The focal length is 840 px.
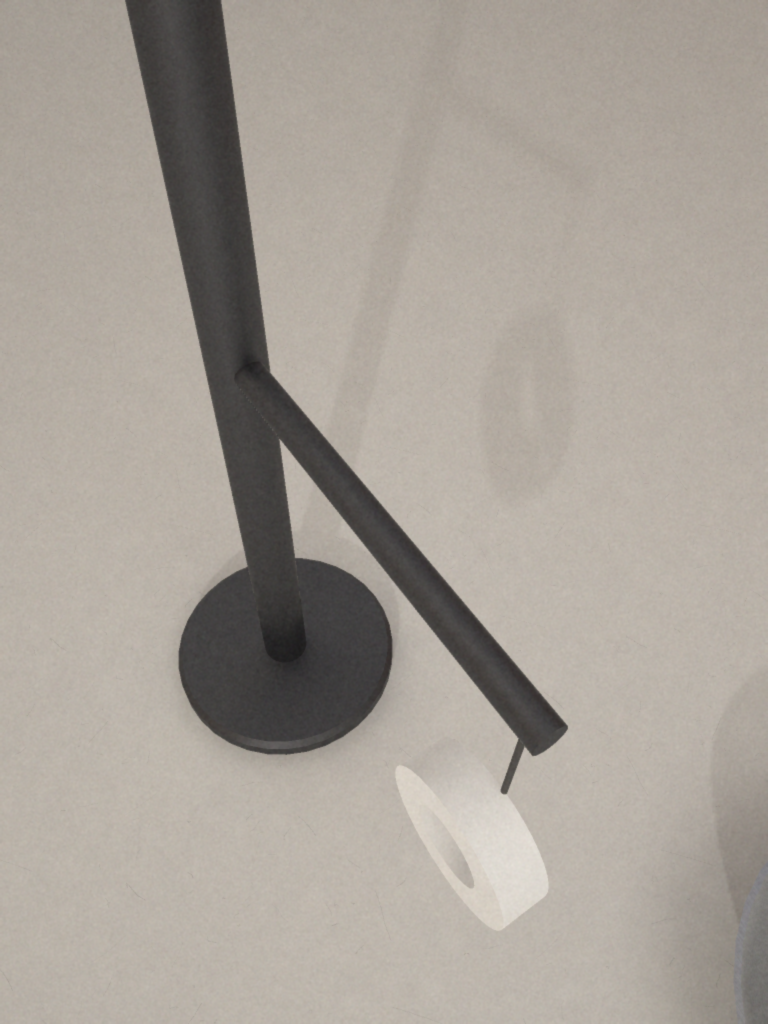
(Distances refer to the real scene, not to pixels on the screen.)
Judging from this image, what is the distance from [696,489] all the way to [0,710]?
1.517 feet

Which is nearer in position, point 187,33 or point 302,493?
point 187,33

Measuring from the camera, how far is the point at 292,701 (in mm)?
466

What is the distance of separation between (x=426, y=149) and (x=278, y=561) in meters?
0.591

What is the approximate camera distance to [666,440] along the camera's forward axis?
1.986ft

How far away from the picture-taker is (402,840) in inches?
17.13

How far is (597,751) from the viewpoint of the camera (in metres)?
0.465

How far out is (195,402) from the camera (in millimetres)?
624

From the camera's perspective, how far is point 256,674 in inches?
18.73

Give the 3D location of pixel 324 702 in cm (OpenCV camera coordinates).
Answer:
(-3.3, 10.6, 46.6)

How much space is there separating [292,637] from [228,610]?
0.059 meters

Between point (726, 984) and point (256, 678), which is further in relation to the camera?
point (256, 678)

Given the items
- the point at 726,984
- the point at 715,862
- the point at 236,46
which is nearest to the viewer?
the point at 726,984

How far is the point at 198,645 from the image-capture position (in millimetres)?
486

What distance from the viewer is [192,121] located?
8.97 inches

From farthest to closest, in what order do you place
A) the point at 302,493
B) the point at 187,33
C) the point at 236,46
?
the point at 236,46, the point at 302,493, the point at 187,33

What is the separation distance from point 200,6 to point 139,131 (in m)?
0.727

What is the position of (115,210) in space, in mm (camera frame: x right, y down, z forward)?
(-246, -277, 771)

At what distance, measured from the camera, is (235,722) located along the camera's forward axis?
458 mm

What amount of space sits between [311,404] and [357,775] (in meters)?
0.282

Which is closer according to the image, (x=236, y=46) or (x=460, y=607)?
(x=460, y=607)

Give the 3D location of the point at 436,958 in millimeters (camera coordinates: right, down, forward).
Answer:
(25, 214, 402)

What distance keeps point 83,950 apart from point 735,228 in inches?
29.54
